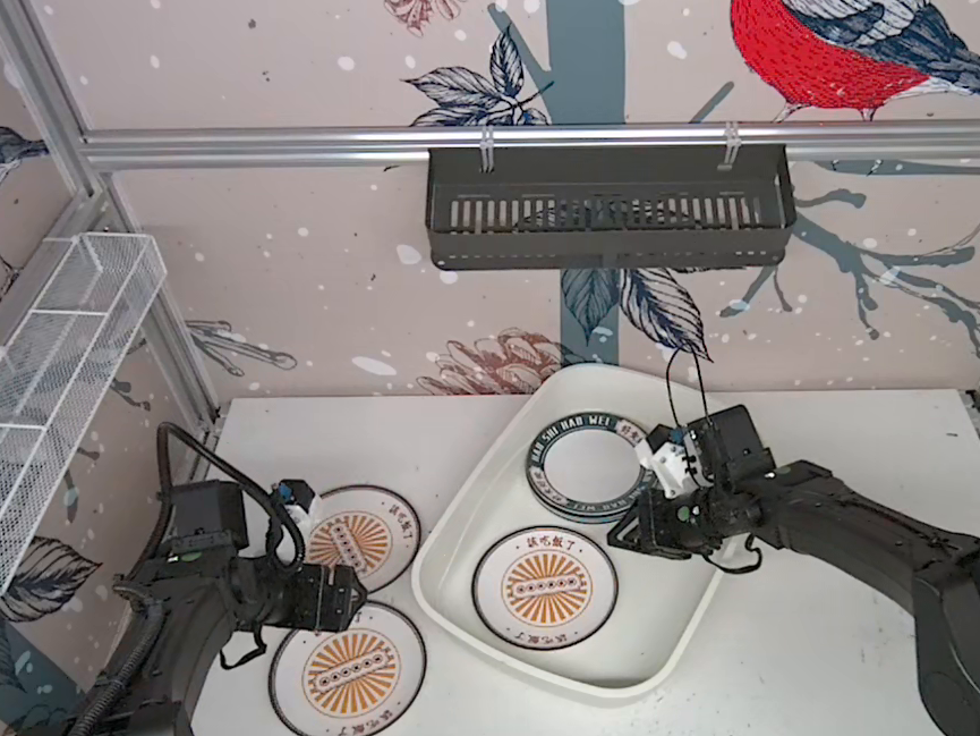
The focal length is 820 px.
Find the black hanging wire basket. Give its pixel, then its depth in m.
(536, 214), 1.069 m
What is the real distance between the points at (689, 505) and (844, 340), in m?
0.497
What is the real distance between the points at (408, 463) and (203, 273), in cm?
36.7
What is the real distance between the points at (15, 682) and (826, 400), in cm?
110.4
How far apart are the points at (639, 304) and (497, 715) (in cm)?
58.9
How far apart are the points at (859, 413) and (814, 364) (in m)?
0.100
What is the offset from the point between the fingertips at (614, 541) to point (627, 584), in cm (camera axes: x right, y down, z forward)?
1.9, 5.8, 5.3
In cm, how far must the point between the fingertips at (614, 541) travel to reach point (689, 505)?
13.4
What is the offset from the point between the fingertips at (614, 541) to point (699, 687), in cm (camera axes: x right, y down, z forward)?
9.6, 16.7, -1.9
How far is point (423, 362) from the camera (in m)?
1.226
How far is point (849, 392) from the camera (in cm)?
125.3
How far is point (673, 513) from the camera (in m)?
0.874
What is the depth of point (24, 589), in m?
0.878
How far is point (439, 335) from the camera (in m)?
1.195
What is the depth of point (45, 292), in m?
0.852
